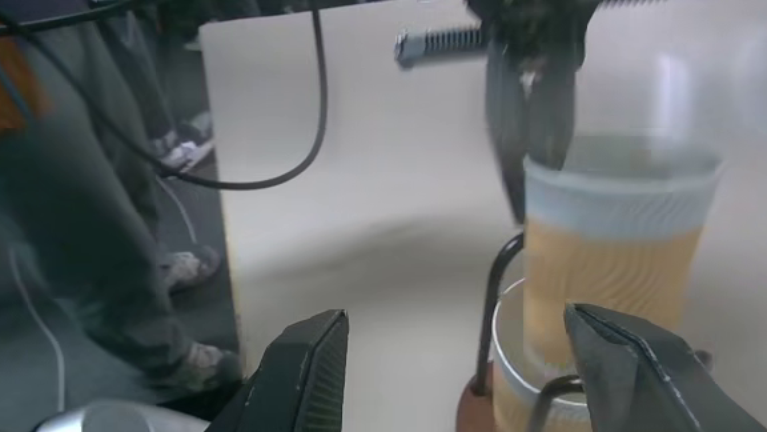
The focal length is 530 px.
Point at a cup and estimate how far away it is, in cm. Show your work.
Pixel: (617, 220)
Opposite edges: (525, 254), (693, 256)
Size in pixels = sqrt((693 - 525)^2 + (256 - 254)^2) = 168 px
Physical size ≈ 5.8 cm
Depth = focal length * physical size / size in pixels = 530 * 5.8 / 168 = 18.3 cm
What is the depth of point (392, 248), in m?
0.396
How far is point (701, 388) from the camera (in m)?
0.068
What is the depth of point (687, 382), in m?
0.069
